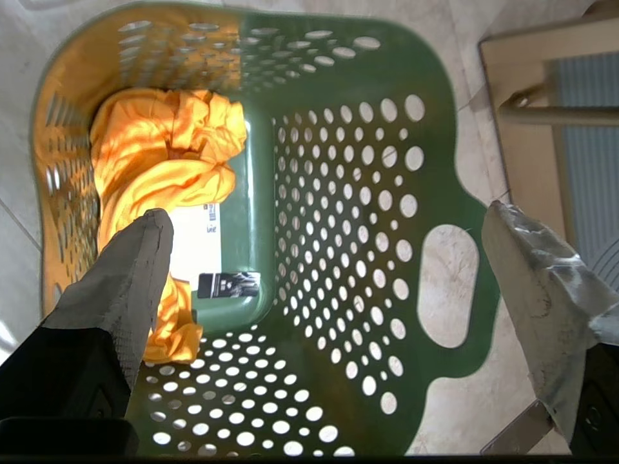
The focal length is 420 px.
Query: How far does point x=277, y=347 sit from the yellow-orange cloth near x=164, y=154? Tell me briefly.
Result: Close to 30.2 centimeters.
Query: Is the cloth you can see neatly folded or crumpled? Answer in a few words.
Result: Crumpled, not neatly folded
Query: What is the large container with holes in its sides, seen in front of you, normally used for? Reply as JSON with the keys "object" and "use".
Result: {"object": "basket", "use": "holding and carrying laundry or other household items"}
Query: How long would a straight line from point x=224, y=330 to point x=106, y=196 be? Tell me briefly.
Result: Close to 26.0 centimeters.
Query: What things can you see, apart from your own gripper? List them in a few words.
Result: Green basket, orange cloth, white item, small black item, tiled floor
